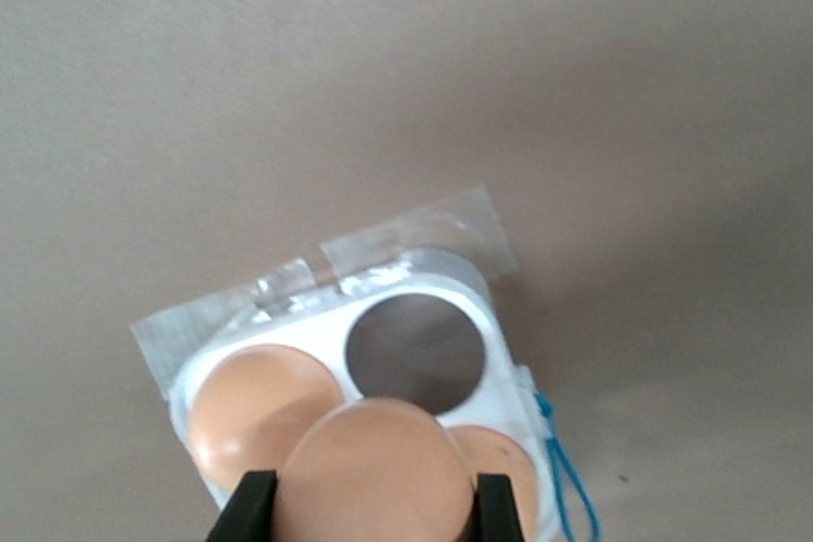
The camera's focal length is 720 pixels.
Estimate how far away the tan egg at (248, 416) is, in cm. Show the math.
True size ~ 4.3 cm
Edges: (200, 469), (306, 354)
Size in the image = sqrt((306 - 200)**2 + (469 - 354)**2) = 156 px
Distance from the camera = focal length * true size / size in the image = 720 * 4.3 / 156 = 19.8 cm
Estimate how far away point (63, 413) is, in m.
0.26
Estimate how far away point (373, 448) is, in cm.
15.1
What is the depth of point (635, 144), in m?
0.22
